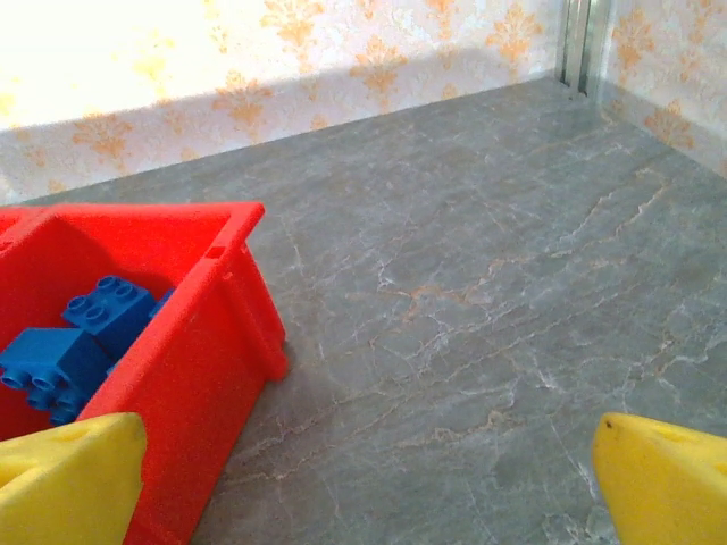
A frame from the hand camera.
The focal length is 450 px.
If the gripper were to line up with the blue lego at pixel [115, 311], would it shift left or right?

Left.

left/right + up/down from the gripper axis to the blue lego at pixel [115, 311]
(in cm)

Go 12.0 cm left and 3.7 cm down.

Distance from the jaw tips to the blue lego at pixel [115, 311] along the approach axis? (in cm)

That'd be 11.0 cm.

